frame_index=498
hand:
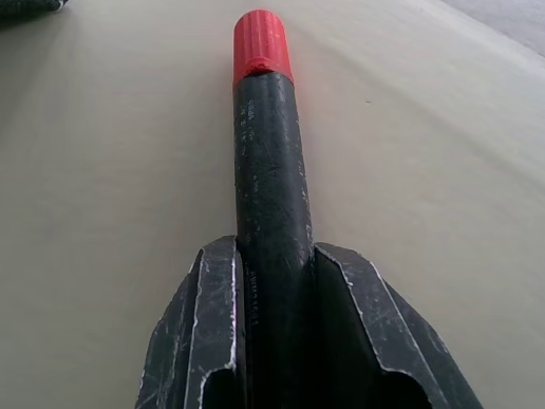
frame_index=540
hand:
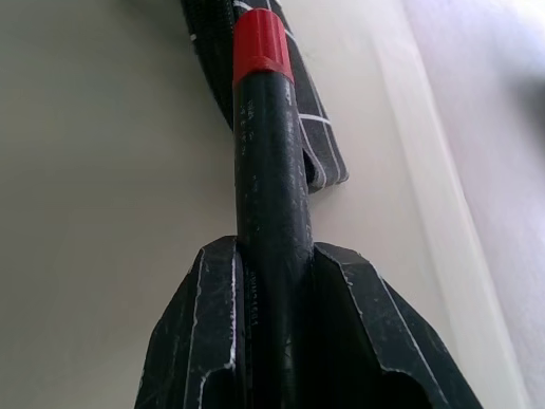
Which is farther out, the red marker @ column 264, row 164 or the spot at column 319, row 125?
The spot at column 319, row 125.
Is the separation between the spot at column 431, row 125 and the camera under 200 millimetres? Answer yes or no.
No.
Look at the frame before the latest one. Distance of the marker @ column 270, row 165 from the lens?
96 millimetres.
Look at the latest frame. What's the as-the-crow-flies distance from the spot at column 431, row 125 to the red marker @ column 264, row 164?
251 millimetres.
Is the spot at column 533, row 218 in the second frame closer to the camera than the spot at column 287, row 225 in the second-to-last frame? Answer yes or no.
No.
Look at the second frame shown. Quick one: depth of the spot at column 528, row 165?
369 millimetres.
